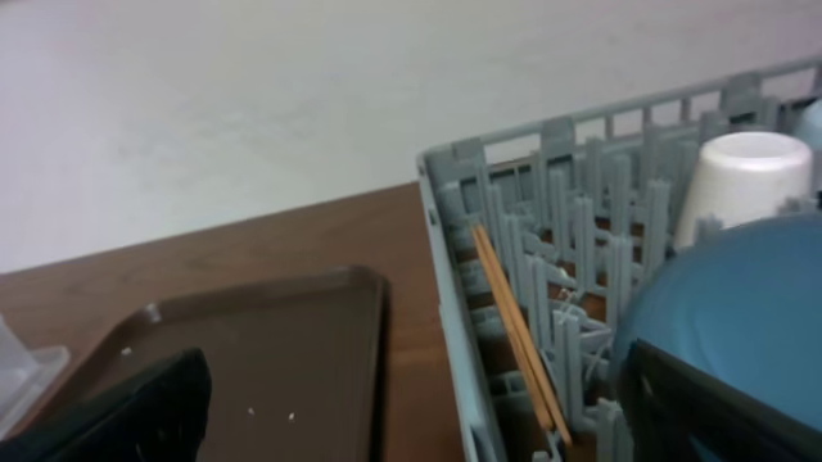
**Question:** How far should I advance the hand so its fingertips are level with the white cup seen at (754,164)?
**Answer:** Estimated 179 millimetres.

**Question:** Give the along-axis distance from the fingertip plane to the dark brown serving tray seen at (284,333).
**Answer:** Close to 244 millimetres.

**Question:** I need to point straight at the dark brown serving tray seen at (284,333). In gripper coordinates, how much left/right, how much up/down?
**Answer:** It's 118 millimetres to the left and 182 millimetres down in the gripper's frame.

